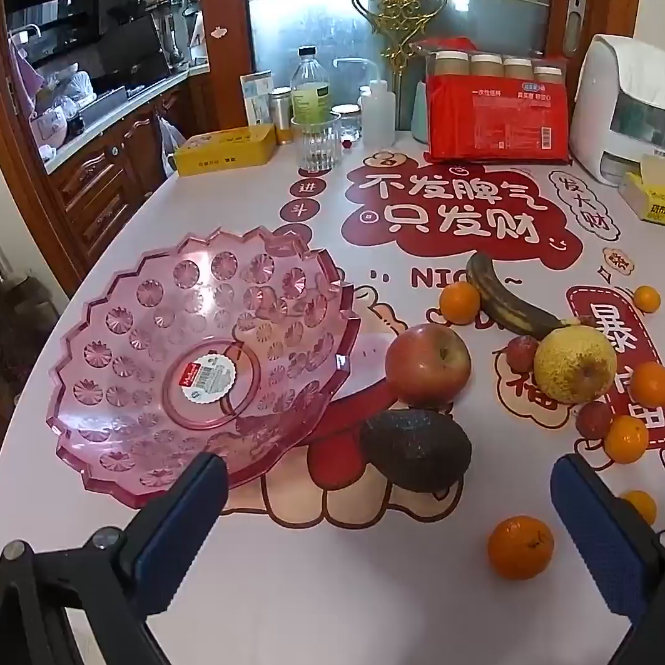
Question: Estimate the apple at [426, 362]'s real width, not how big it looks in the image.
Answer: 2.5 inches

Question: Please tell me the depth of the apple at [426, 362] as seen from the camera.
Answer: 10.9 inches

Question: Which of these is closer to the viewer: the small orange at [520, 543] or the pink translucent plastic bowl?
Answer: the small orange

Question: Tell me how far it is between the apple at [426, 362] and the pink translucent plastic bowl at [260, 300].
Answer: 7.0 inches

